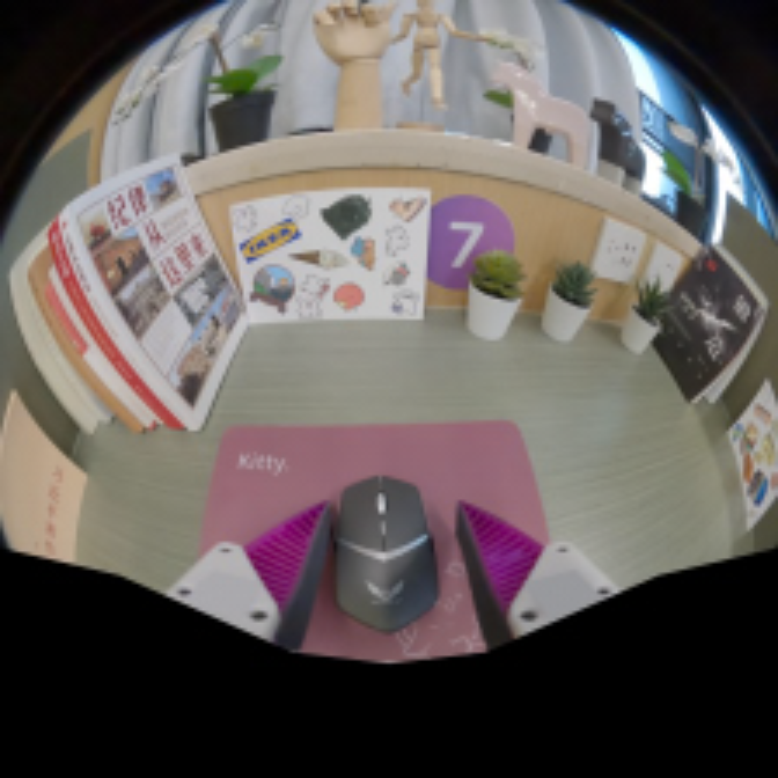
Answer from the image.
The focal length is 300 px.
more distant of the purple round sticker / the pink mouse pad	purple round sticker
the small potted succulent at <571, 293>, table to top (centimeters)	8.8
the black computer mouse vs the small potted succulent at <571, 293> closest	black computer mouse
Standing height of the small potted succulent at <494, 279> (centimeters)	9.1
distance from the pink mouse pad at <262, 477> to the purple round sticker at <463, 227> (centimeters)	31.0
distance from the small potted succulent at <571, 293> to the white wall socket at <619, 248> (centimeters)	12.1
